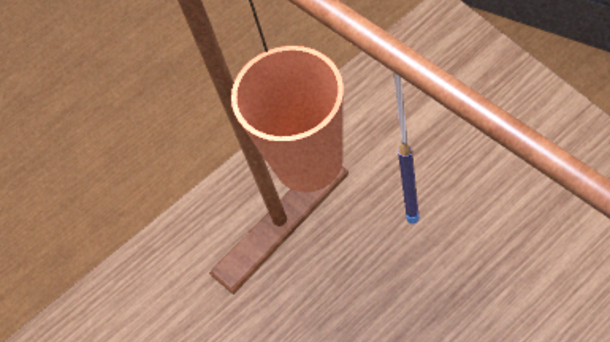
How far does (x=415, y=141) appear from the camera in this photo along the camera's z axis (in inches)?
36.60

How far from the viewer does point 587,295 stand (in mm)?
830

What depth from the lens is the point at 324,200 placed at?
2.992 feet

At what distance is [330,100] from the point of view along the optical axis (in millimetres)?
595

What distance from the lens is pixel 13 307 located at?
1652 millimetres

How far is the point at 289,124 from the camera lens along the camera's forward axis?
63.0 centimetres

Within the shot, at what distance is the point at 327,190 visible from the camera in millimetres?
907

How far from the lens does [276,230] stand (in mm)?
894

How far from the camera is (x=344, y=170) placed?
2.996 ft
